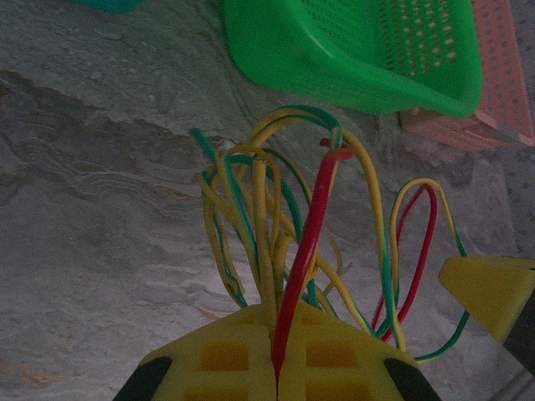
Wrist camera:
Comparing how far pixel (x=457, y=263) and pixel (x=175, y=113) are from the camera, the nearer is pixel (x=457, y=263).
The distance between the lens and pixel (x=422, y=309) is 364 mm.
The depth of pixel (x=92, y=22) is 195 mm.
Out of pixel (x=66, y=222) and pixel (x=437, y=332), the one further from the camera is pixel (x=437, y=332).
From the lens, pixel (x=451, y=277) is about 164 mm away.
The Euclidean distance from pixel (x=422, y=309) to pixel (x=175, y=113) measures 328 mm.
